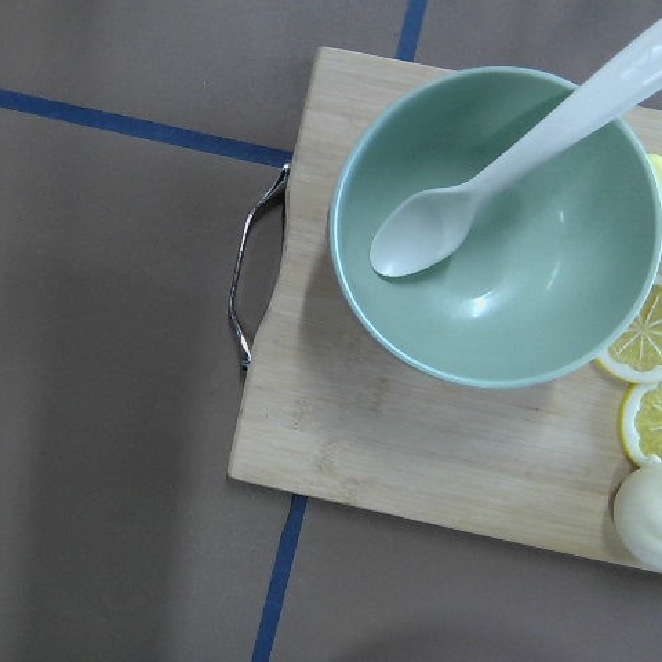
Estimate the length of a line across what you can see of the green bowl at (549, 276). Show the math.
True size ≈ 13.6 cm
Opposite edges: (367, 132), (625, 326)
Size in pixels = √((625 − 367)² + (326 − 132)²) = 323 px
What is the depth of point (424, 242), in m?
0.313
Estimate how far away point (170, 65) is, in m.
0.357
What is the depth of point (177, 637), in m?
0.364
